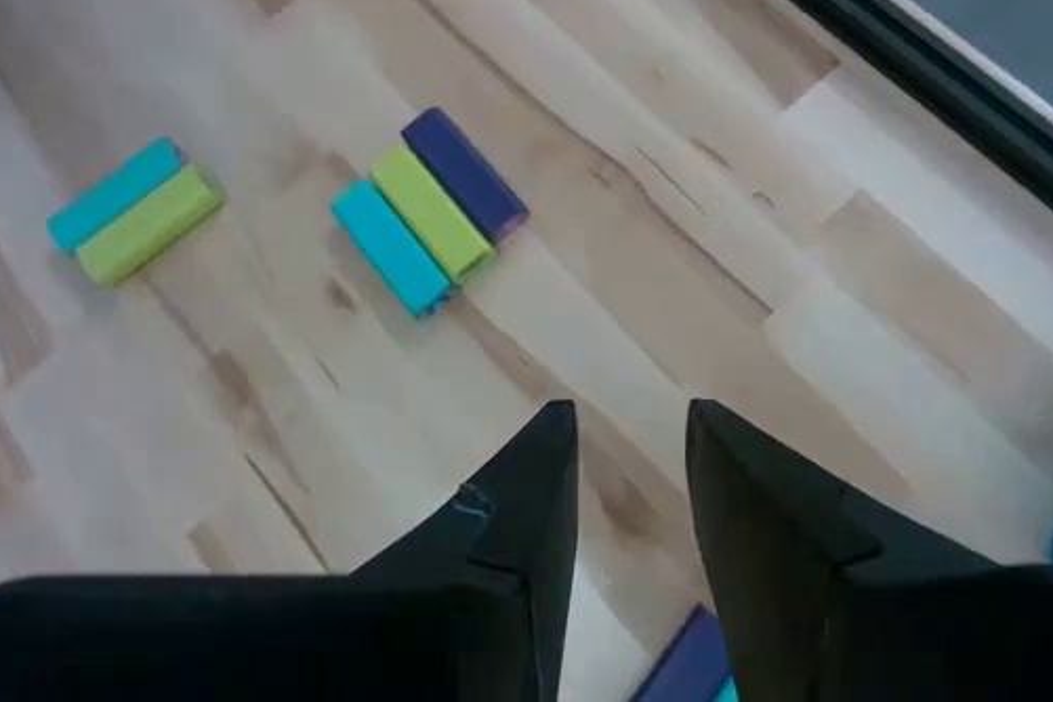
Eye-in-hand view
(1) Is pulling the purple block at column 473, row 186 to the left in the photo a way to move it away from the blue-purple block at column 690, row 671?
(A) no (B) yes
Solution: B
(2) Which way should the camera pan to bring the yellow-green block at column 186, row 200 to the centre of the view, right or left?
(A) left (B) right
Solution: A
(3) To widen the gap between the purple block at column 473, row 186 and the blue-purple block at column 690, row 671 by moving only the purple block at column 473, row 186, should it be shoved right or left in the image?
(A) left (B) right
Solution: A
